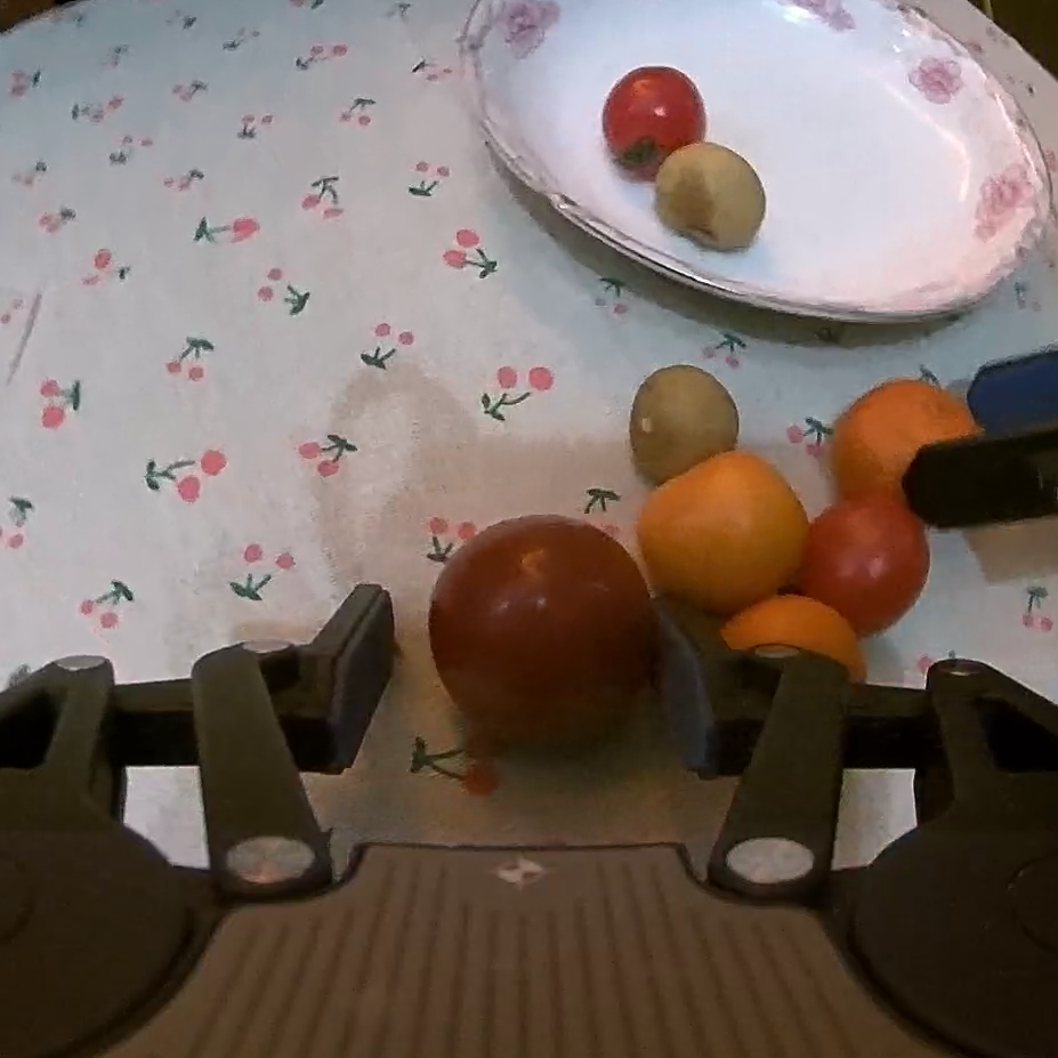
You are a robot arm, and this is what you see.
Input: Edge to edge, how wide is the brown round fruit near (x=708, y=191)?
Output: ~31 mm
Input: From the camera's point of view, which is nearer: the red tomato near (x=655, y=114) or the dark red fruit near (x=538, y=627)?
Output: The dark red fruit
Input: how far is the brown round fruit near (x=708, y=191) from the red tomato near (x=655, y=114) in real life
Output: ~30 mm
Input: What's the distance to the cherry-print cloth from the camera position?
Output: ~196 mm
Input: Which is nearer in depth, the white flowered plate or the small tomato near (x=862, y=562)?
Output: The small tomato
